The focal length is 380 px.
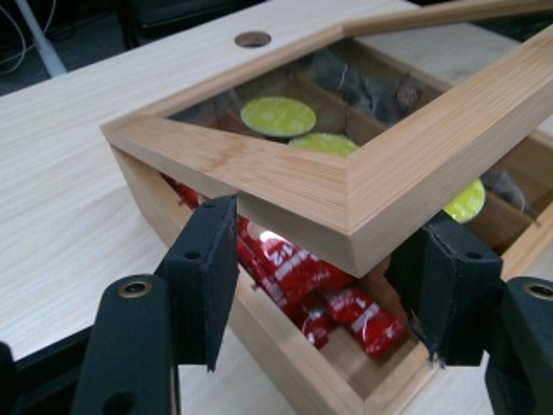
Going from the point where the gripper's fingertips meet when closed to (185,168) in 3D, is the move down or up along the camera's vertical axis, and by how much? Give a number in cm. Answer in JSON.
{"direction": "up", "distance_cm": 2.3}

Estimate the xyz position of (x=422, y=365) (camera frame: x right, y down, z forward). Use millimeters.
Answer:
(61, 66, 155)

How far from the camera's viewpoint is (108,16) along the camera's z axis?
81.02 inches

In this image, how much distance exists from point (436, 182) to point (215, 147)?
99mm

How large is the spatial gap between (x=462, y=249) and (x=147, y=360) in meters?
0.059

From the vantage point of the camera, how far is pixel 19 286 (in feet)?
0.883

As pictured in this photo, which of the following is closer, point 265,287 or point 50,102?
point 265,287

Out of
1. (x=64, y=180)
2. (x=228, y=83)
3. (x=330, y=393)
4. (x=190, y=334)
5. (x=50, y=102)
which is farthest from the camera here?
(x=50, y=102)

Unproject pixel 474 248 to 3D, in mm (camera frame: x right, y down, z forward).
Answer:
(39, 8, 73)

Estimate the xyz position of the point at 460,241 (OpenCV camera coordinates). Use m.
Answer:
(0.038, 0.007, 0.076)

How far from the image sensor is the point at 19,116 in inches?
15.82

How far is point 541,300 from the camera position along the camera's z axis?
0.061 meters

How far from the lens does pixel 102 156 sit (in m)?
0.357

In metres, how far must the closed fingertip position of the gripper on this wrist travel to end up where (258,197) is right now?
0.025

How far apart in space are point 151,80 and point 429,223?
429 millimetres

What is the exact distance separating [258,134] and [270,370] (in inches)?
5.75

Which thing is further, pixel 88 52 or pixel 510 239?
pixel 88 52

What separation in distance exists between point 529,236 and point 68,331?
0.926 ft

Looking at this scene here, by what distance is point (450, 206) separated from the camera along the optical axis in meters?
0.197

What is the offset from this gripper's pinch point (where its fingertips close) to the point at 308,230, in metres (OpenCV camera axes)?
(-0.005, -0.002, -0.028)

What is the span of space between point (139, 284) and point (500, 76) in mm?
129

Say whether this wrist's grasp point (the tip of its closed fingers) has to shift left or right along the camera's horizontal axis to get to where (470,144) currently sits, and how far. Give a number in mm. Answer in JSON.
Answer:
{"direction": "right", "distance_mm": 34}

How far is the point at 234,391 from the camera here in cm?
21.9

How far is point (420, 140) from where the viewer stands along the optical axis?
0.308ft

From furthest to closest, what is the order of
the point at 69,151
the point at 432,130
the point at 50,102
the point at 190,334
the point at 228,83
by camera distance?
1. the point at 50,102
2. the point at 69,151
3. the point at 228,83
4. the point at 432,130
5. the point at 190,334

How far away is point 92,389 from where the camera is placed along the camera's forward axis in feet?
0.158

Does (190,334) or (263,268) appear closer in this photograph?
(190,334)
